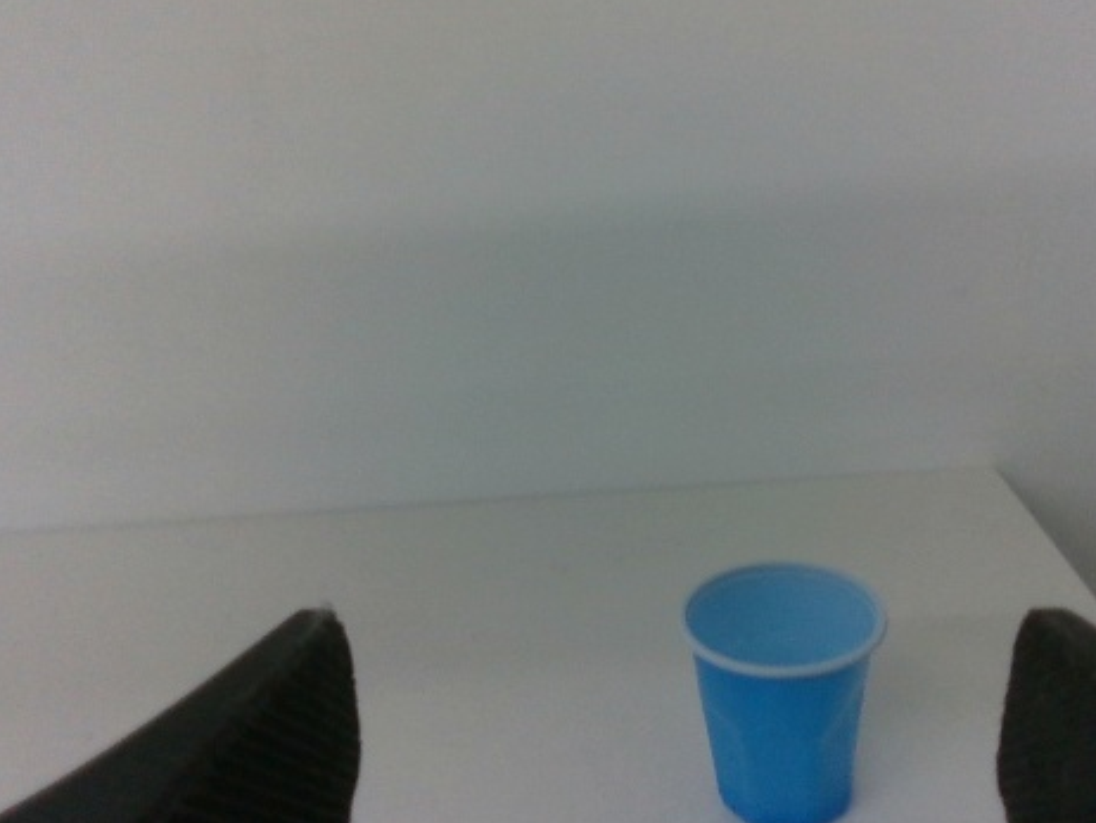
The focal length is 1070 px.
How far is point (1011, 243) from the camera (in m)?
0.61
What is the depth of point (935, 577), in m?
0.54
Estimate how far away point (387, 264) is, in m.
0.62
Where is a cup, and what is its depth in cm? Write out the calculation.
Position in the image: (784, 693)
Opposite edges: (701, 697), (864, 697)
Apparent span = 864 - 701 = 163 px
Actual span ≈ 5.5 cm
Distance from the camera = focal length * actual span / apparent span = 1070 * 5.5 / 163 = 36.1 cm
